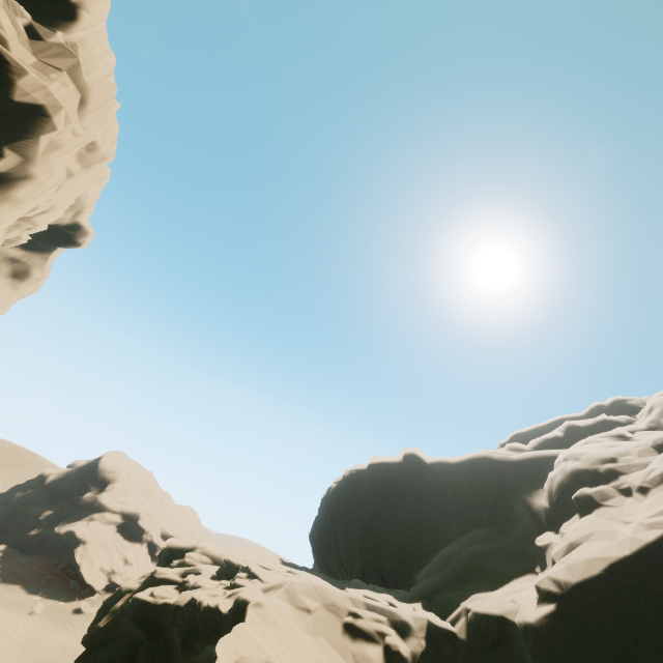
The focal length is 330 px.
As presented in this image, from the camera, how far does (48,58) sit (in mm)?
18969

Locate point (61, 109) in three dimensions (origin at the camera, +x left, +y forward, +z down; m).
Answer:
(16.03, 19.69, -13.20)

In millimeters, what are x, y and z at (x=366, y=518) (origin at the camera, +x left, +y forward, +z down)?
(-3438, 32844, 18526)

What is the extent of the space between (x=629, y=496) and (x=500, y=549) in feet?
25.7

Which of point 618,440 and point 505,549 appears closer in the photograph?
point 505,549

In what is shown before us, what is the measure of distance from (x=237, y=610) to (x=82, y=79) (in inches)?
1170

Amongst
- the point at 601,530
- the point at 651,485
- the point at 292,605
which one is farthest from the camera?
the point at 651,485

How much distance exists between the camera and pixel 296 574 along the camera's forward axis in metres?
18.2

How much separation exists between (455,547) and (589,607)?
12.0 m

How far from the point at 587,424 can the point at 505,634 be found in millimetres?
25989

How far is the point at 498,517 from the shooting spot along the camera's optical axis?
83.0 ft

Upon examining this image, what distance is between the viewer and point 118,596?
19.5 metres

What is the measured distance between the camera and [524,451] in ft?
96.4

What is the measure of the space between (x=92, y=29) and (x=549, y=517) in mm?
43651

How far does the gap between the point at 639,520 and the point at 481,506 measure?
14.0m

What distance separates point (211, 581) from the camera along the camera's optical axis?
1661cm

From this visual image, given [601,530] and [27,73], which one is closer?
[601,530]

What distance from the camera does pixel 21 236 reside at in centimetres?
3030

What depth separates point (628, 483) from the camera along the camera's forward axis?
1769 cm

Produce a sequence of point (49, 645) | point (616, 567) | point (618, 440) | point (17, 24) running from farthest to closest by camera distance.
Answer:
1. point (49, 645)
2. point (618, 440)
3. point (17, 24)
4. point (616, 567)

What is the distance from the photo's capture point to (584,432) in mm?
31688

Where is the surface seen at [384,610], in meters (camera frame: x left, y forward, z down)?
(-2.28, 14.19, 11.95)

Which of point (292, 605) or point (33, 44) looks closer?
point (292, 605)
